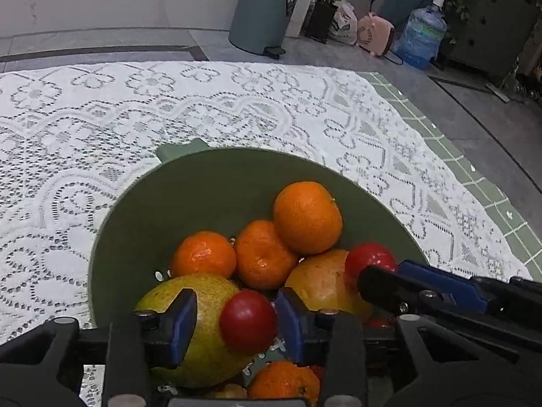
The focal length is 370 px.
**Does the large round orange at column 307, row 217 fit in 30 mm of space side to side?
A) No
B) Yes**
A) No

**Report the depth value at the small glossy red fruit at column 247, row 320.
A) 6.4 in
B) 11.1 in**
A) 6.4 in

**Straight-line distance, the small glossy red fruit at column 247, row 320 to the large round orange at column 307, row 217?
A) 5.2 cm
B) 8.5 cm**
B) 8.5 cm

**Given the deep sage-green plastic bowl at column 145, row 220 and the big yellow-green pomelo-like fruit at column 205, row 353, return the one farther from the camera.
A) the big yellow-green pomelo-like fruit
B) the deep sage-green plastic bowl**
B) the deep sage-green plastic bowl

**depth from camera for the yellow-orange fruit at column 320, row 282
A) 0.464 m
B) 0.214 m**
B) 0.214 m

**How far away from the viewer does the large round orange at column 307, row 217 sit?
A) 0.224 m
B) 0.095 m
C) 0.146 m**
A) 0.224 m

